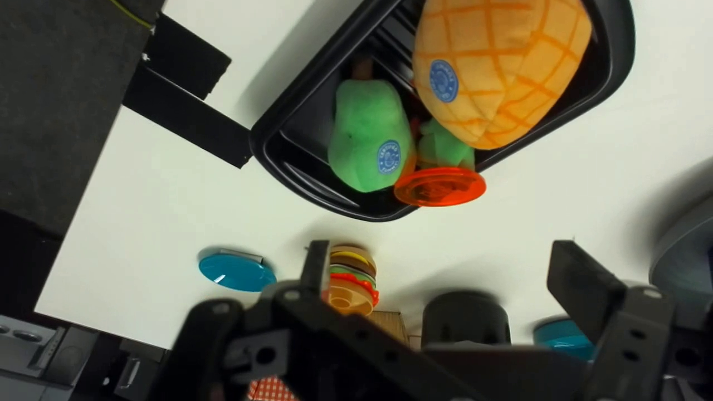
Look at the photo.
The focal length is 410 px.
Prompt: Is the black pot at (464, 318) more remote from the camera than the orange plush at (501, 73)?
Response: Yep.

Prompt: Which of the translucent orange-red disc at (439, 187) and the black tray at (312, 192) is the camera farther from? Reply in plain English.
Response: The black tray sits farther back.

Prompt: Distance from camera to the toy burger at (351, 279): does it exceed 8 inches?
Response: Yep.

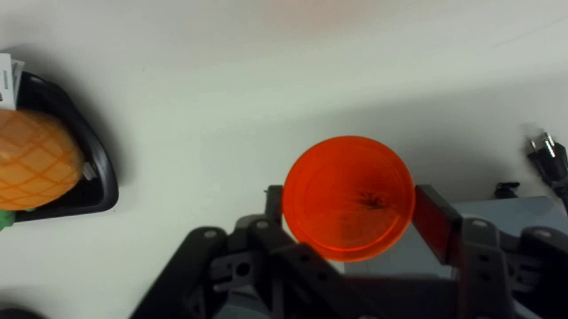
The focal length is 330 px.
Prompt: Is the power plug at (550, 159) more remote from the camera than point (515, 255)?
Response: Yep.

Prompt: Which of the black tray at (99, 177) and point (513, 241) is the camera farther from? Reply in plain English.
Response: The black tray at (99, 177) sits farther back.

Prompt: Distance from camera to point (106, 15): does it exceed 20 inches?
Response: Nope.

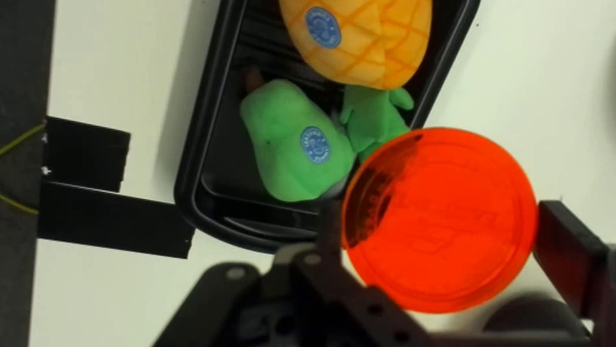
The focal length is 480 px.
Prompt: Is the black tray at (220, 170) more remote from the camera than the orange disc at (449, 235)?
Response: Yep.

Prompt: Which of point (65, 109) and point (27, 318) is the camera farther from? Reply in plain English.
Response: Point (27, 318) sits farther back.

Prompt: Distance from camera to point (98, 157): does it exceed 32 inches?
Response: Nope.

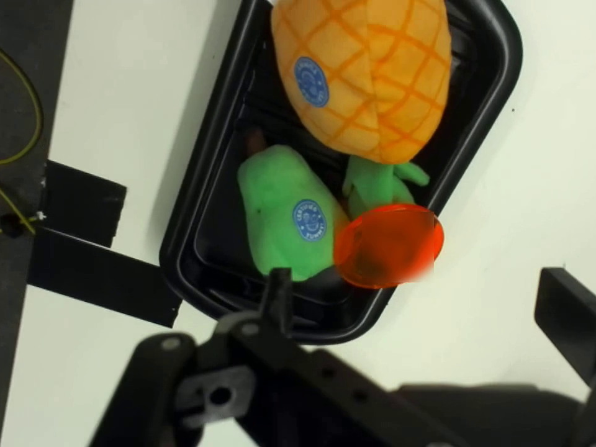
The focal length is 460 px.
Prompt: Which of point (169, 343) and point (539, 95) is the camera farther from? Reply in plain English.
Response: Point (539, 95) sits farther back.

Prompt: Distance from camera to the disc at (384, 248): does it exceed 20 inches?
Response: Nope.

